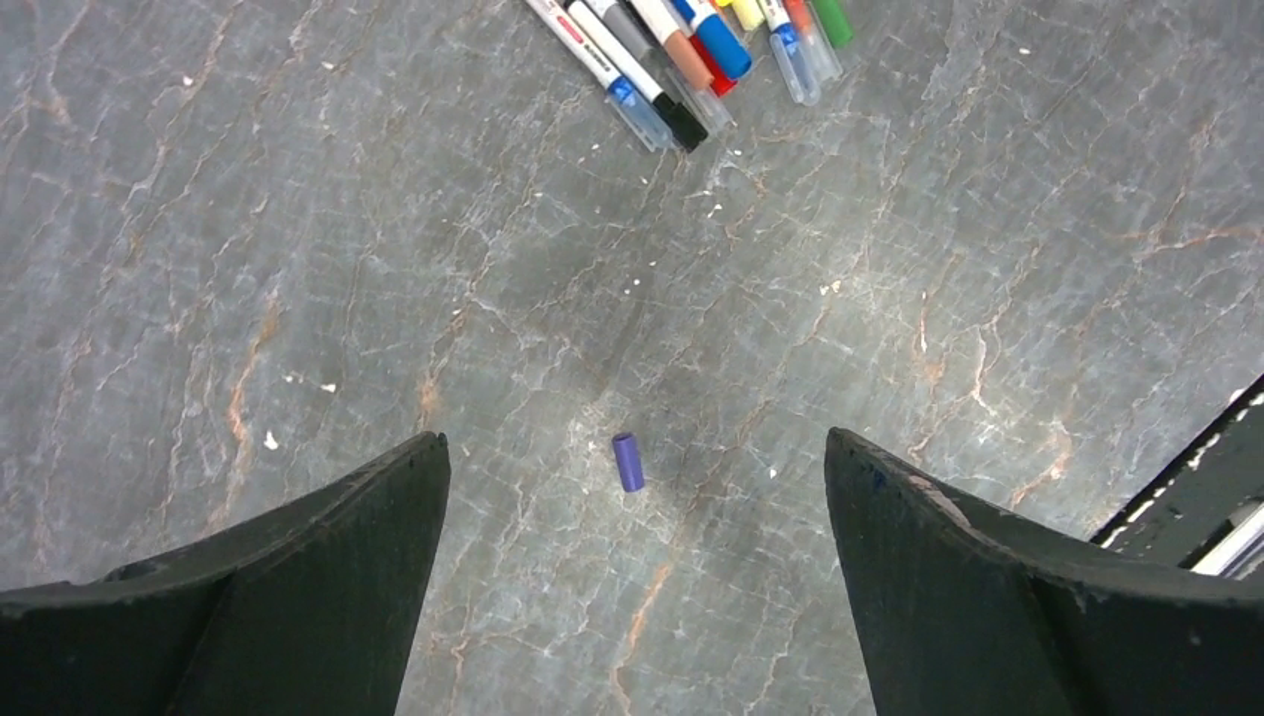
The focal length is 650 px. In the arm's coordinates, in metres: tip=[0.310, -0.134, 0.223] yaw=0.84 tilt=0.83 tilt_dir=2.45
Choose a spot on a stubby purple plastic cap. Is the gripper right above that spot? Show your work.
Stubby purple plastic cap: pixel (628, 461)
Going straight down, the gripper lands at: (654, 373)
Gap right in the image ≈ -0.015 m
Gap up in the image ≈ -0.048 m
Image right, in the arm's axes = (cos(yaw), sin(yaw)) = (cos(0.84), sin(0.84)) = (0.667, 0.745)
Image up, in the arm's axes = (-sin(yaw), cos(yaw)) = (-0.745, 0.667)
Move = gap right · image right + gap up · image up = -0.015 · (0.667, 0.745) + (-0.048) · (-0.745, 0.667) = (0.026, -0.043) m
New position = tip + move = (0.310, -0.134) + (0.026, -0.043) = (0.336, -0.177) m
Length of the move = √(0.026² + (-0.043)²) = 0.050 m
Lined up (within 0.02 m)? 0.050 ≥ 0.02, so no
